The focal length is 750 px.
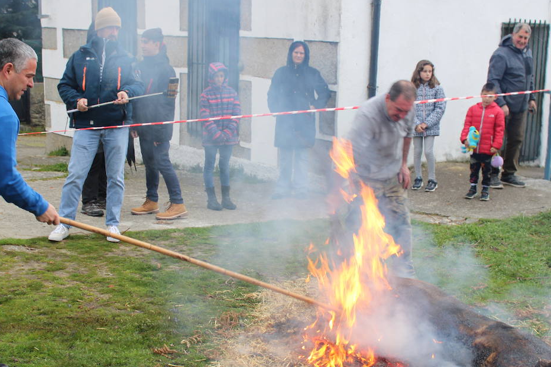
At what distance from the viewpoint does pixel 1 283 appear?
6153mm

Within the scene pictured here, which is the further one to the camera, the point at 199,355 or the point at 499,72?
the point at 499,72

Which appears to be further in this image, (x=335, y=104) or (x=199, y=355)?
(x=335, y=104)

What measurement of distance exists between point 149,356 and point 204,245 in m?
2.77

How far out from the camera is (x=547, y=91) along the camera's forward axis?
10.8m

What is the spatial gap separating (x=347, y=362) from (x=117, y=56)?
14.9ft

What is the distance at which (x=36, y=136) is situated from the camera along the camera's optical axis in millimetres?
20339

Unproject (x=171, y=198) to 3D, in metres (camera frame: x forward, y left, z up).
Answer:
(8.67, 1.21, -0.18)

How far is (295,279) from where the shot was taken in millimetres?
6686

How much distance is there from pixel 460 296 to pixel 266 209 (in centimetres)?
358

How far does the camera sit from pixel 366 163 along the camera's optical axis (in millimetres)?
6308

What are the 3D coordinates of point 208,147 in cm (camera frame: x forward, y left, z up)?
(923, 82, 44)

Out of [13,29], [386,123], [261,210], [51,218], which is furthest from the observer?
[13,29]

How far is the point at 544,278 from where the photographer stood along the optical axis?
22.3 ft

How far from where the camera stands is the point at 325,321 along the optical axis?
519 cm

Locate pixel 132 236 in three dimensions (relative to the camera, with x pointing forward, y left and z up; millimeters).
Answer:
(7720, 1477, -551)

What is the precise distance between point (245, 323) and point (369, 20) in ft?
18.8

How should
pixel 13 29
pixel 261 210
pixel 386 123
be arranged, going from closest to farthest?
pixel 386 123, pixel 261 210, pixel 13 29

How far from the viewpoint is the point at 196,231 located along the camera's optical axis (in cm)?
815

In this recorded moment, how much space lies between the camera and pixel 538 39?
1234 centimetres

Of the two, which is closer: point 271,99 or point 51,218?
point 51,218

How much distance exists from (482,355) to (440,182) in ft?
21.2

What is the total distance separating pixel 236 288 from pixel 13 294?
1825mm
